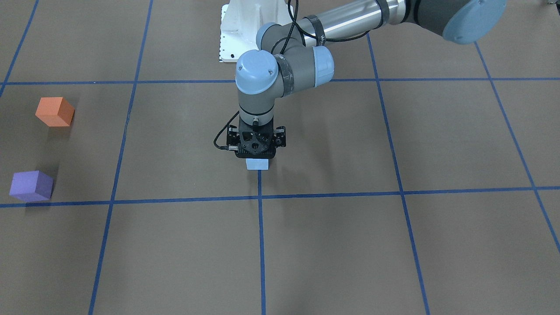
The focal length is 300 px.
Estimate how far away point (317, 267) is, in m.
0.765
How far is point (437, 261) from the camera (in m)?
0.783
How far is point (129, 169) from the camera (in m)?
0.847
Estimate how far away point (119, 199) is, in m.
0.813
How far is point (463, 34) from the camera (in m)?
0.642
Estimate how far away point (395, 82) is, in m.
1.022
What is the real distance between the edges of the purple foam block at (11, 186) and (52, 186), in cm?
8.3
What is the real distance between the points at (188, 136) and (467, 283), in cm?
85.3
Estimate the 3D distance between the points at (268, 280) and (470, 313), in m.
0.503
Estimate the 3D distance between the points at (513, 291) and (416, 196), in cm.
32.1
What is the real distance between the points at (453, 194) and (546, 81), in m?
0.615
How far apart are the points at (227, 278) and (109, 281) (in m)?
0.285
